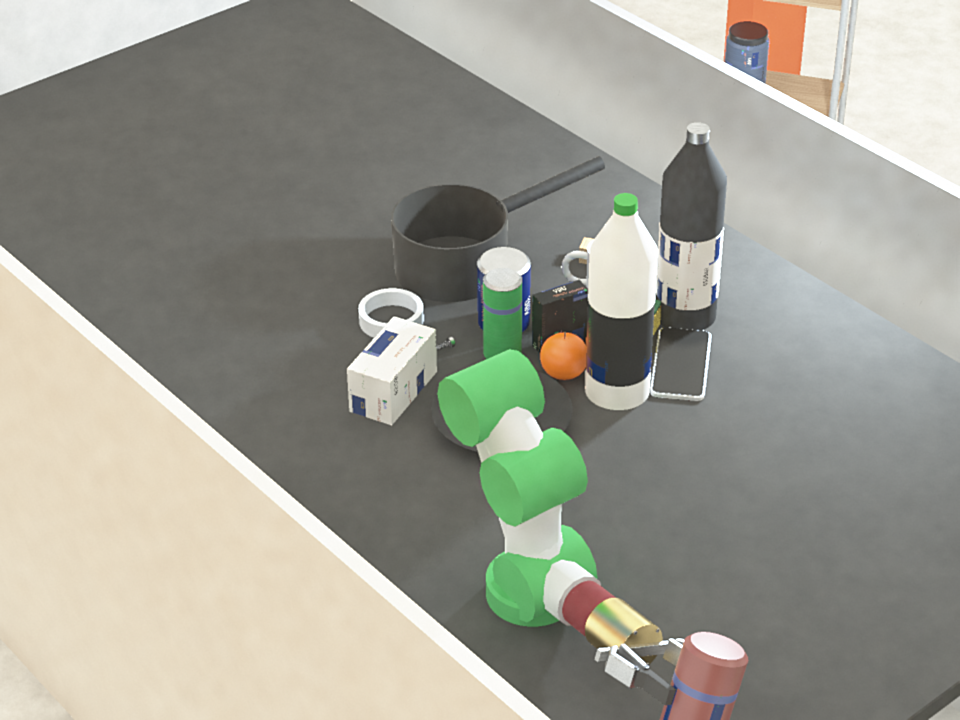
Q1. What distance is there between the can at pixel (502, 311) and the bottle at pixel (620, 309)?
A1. The vector from the can at pixel (502, 311) to the bottle at pixel (620, 309) has a length of 0.19 metres.

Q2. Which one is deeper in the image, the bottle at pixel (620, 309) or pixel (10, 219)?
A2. When pixel (10, 219) and the bottle at pixel (620, 309) are compared by camera distance, the farther is pixel (10, 219).

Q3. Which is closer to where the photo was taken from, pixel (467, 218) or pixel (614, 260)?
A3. Of pixel (467, 218) and pixel (614, 260), the camera is closer to pixel (614, 260).

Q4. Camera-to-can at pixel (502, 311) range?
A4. Looking through the camera, the can at pixel (502, 311) is about 2.78 metres away.

